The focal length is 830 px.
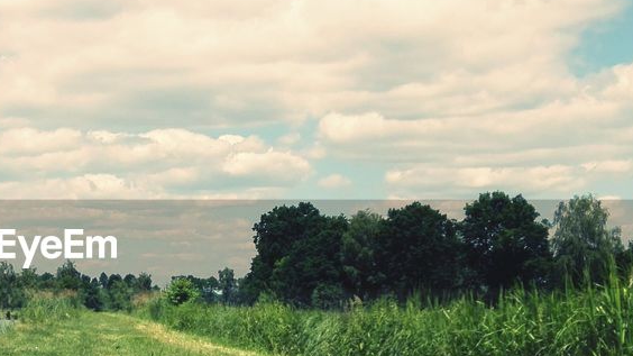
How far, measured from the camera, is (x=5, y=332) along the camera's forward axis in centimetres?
3263

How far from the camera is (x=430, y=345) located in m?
17.2

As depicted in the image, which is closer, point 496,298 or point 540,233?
point 496,298

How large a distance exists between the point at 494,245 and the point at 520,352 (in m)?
62.9

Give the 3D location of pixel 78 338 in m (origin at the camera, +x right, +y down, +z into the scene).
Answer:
(-8.77, 5.92, 29.35)

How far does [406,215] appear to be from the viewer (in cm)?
7693

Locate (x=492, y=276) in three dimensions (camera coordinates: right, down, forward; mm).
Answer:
(15062, 8814, 75512)

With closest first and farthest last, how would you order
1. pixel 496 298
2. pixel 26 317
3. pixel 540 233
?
pixel 496 298, pixel 26 317, pixel 540 233

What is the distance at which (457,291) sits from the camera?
19.0 meters

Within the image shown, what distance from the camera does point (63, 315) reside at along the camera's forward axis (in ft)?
168

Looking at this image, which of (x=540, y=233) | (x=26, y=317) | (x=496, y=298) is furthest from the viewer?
(x=540, y=233)

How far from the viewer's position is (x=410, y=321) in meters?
19.0

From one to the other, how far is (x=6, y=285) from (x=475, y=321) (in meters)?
53.8

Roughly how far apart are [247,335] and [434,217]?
48.2m

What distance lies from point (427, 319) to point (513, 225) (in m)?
58.7

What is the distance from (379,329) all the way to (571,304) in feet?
27.2

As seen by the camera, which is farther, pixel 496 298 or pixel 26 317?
pixel 26 317

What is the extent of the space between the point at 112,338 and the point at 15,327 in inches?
365

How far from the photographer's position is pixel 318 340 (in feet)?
76.6

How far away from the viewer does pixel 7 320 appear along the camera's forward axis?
1705 inches

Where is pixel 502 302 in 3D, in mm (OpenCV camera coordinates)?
(3146, 2184, 14887)

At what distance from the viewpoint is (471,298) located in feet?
53.5
